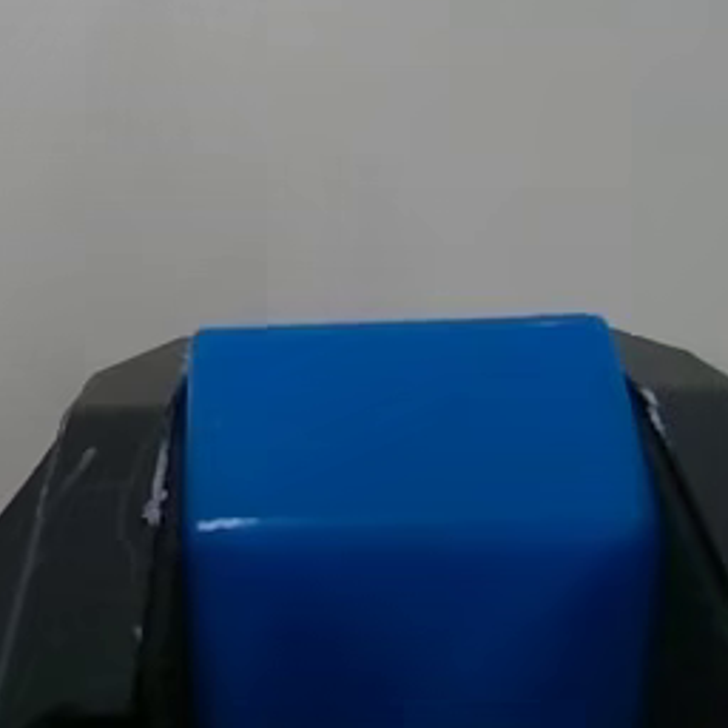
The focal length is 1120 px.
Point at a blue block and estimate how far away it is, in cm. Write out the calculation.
Location: (422, 524)
Opposite edges: (189, 533), (655, 533)
Size in pixels = 655 − 189 = 466 px
Real size ≈ 2.8 cm
Distance = focal length × real size / size in pixels = 1120 × 2.8 / 466 = 6.7 cm
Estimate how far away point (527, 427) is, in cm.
6.9
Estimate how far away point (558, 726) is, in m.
0.072
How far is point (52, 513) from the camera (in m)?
0.065
